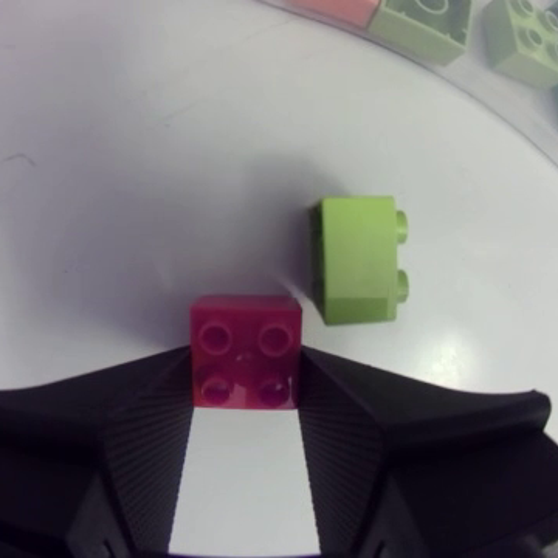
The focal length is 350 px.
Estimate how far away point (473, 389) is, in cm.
11.3
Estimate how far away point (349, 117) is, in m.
0.109
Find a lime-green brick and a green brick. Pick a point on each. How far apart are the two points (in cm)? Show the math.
Lime-green brick: at (423, 25), depth ≈ 8.1 cm
Green brick: at (358, 223), depth ≈ 8.2 cm
Gap in the image plane ≈ 6.9 cm
Depth gap = 8.2 - 8.1 = 0.1 cm
Total distance = √(gap in the image plane² + depth gap²) = √(6.9² + 0.1²) = 6.9 cm
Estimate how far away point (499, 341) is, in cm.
11.2
